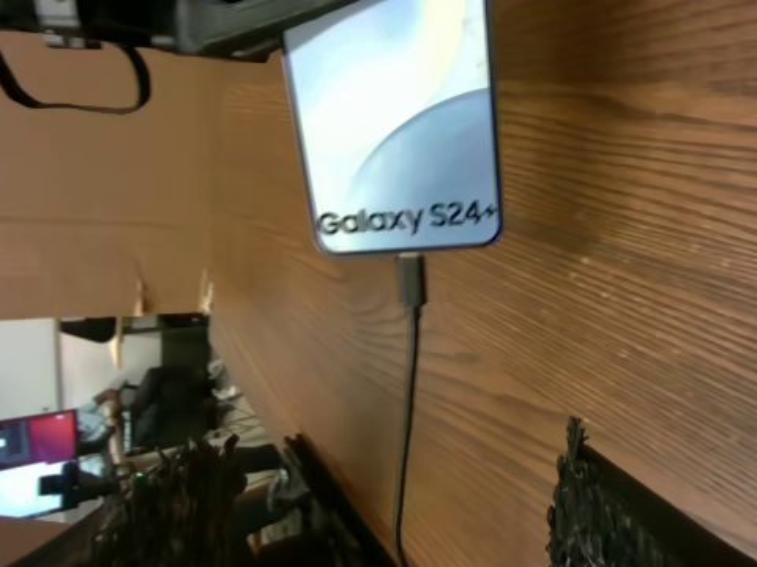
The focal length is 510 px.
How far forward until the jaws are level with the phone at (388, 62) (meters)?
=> Approximately 0.12m
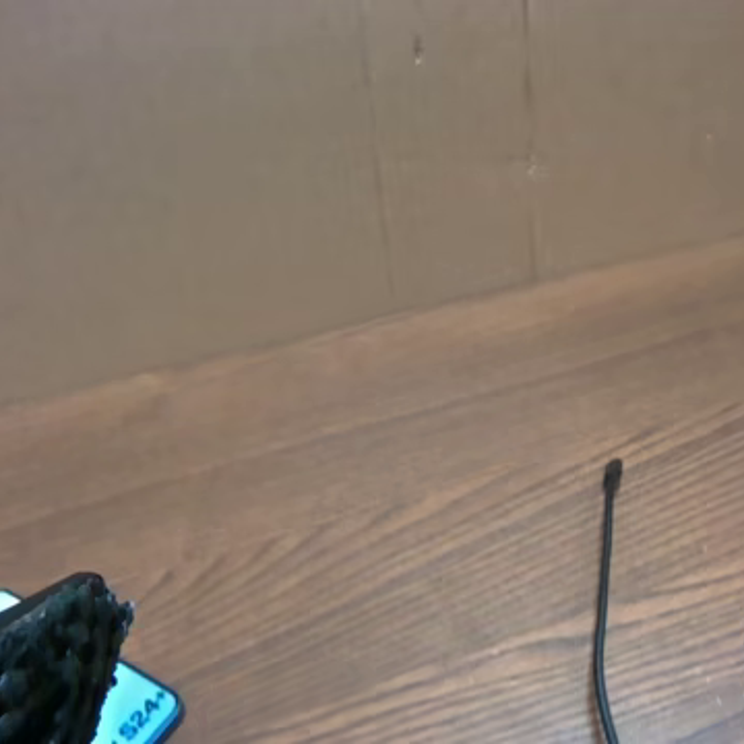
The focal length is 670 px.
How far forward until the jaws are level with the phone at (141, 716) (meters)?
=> Approximately 0.14m
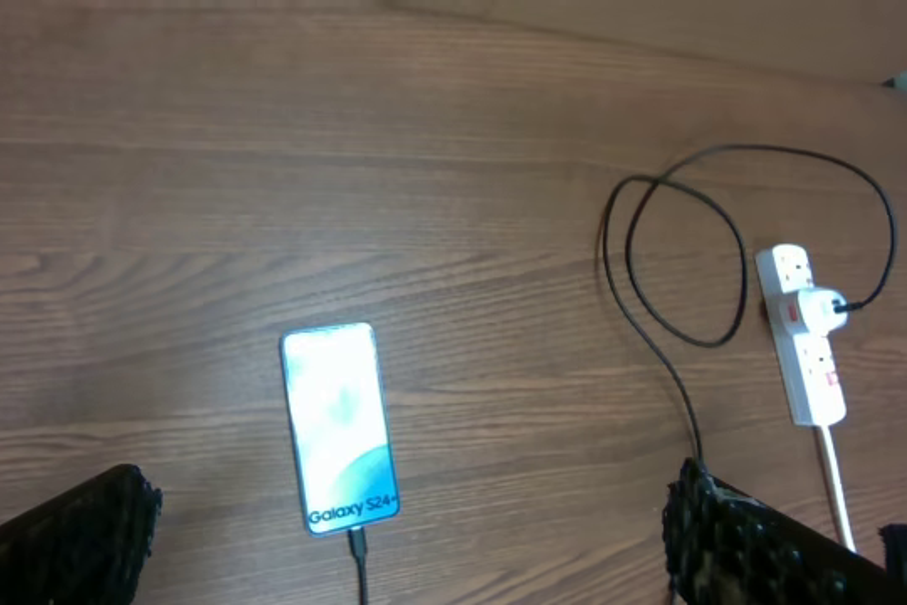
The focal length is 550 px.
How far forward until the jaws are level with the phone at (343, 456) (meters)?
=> Approximately 0.26m
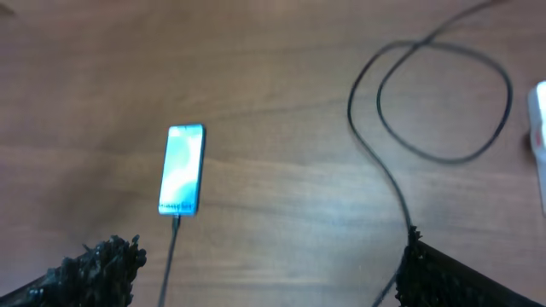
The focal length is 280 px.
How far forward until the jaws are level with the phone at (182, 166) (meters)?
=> Approximately 0.36m
